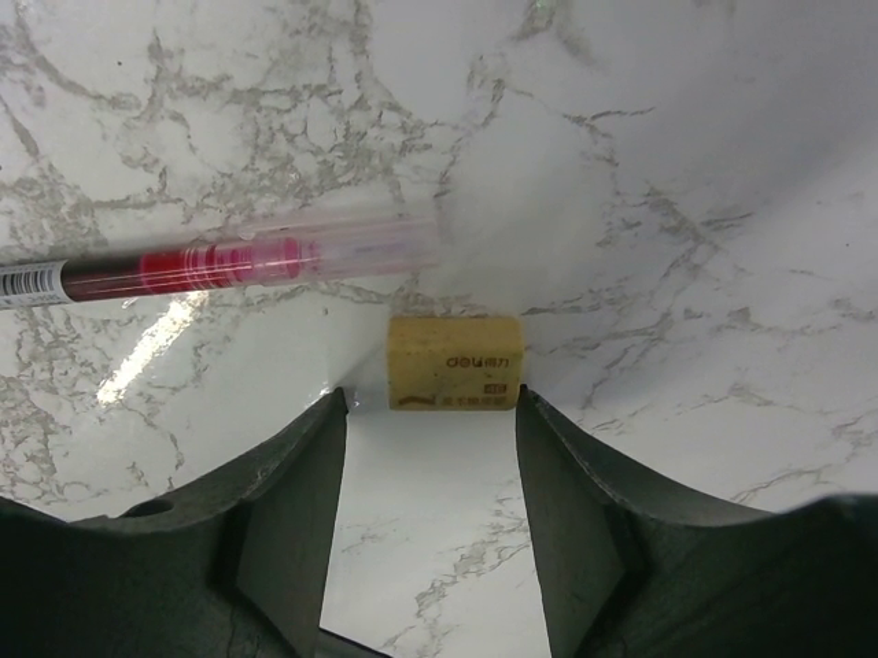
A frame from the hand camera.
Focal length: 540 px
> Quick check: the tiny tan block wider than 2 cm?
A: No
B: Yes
B
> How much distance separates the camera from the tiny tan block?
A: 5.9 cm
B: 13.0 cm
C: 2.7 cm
B
